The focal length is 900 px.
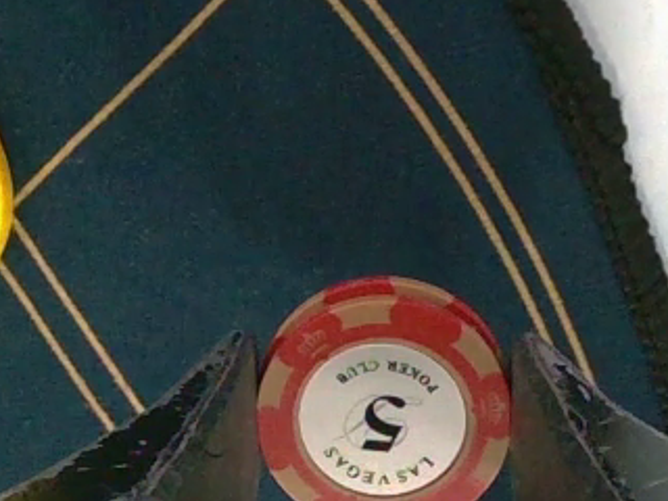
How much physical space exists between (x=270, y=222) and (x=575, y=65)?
0.06 m

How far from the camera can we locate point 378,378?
13.3 cm

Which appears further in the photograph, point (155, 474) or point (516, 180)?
point (516, 180)

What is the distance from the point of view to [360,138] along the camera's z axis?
159 mm

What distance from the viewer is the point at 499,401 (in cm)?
13.4

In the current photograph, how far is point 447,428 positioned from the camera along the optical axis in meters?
0.14

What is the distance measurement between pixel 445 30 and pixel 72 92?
0.217 ft

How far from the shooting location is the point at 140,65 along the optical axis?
158mm

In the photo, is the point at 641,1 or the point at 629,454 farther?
the point at 641,1

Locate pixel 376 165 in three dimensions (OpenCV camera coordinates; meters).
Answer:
(0.008, -0.015, 0.160)

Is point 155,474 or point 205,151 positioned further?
point 205,151

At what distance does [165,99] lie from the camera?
0.523 ft

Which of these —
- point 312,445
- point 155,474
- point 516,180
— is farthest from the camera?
point 516,180

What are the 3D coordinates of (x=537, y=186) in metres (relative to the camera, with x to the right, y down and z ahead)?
(0.037, -0.011, 0.160)

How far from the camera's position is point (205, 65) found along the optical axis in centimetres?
15.8

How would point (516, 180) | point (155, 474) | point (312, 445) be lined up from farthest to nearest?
1. point (516, 180)
2. point (312, 445)
3. point (155, 474)

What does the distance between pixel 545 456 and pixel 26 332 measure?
106 millimetres

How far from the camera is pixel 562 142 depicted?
15.8 cm

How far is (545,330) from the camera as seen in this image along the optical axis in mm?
166

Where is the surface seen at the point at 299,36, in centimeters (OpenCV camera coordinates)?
(-0.6, -3.7, 15.5)

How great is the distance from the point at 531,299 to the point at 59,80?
9.3 centimetres

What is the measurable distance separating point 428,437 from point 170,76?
0.08 m
